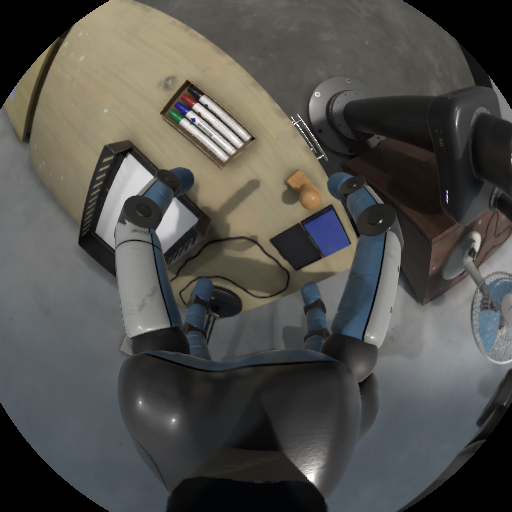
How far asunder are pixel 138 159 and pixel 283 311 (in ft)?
3.395

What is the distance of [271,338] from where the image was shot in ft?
3.114

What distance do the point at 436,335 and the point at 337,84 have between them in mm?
1253

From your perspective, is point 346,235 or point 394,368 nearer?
point 346,235

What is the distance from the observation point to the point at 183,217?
33.8 cm

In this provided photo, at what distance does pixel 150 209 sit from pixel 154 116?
29.3 centimetres

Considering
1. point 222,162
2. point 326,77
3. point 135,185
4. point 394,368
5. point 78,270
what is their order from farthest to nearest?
point 326,77, point 394,368, point 78,270, point 135,185, point 222,162

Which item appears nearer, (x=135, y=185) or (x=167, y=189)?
(x=167, y=189)

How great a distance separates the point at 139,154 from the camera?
23.7 cm

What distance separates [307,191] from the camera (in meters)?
0.228

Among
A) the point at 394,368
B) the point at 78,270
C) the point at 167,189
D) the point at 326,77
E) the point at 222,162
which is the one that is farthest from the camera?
the point at 326,77

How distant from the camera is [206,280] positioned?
0.166m

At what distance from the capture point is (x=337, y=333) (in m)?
0.046

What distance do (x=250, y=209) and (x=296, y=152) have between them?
0.134m

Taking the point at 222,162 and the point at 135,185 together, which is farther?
the point at 135,185

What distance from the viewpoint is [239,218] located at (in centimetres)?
34.0

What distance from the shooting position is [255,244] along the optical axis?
38.1 cm

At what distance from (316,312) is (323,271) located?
1.012 feet

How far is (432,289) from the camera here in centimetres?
42.4

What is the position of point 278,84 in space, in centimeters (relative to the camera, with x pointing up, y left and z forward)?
(90.1, -11.8, 61.8)

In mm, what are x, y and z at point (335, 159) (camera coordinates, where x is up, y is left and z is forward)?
(578, -476, 882)

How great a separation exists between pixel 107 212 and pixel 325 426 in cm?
51.4

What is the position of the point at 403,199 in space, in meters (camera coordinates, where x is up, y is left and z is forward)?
(0.187, -0.489, 0.425)
